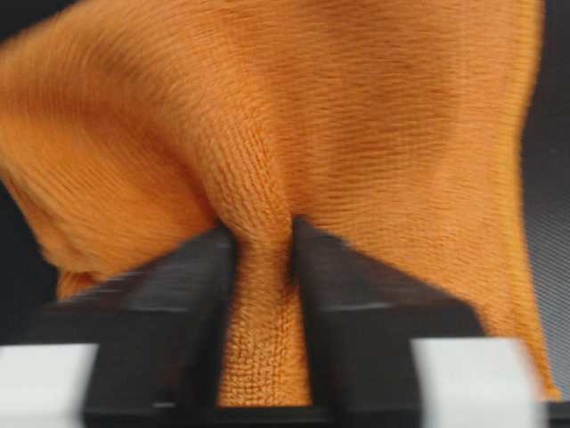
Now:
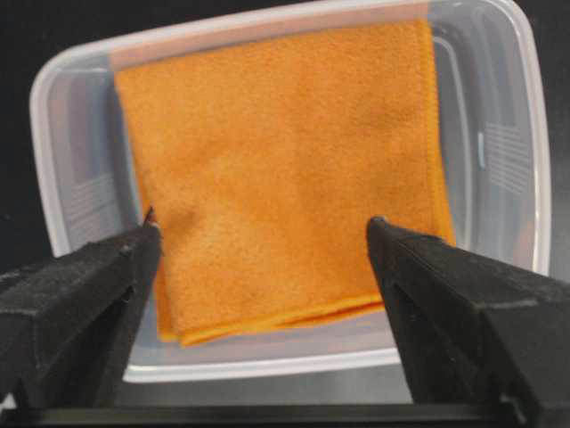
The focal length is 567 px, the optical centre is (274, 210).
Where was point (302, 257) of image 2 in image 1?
out of view
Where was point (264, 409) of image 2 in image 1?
on the gripper
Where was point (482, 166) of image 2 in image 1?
out of view
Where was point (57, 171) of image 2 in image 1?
out of view
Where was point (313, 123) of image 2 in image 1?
out of view
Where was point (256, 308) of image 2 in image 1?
out of view
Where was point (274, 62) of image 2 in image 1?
out of view
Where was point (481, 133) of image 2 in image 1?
out of view
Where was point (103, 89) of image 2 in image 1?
out of view
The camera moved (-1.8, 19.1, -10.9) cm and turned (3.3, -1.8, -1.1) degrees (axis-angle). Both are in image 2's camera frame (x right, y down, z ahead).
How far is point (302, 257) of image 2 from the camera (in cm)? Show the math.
In image 1: out of view, so can't triangulate
Depth by eye ≈ 27.0 cm
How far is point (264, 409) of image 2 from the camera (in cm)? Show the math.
In image 1: it moves with the camera, so can't triangulate
Depth by eye ≈ 7.9 cm
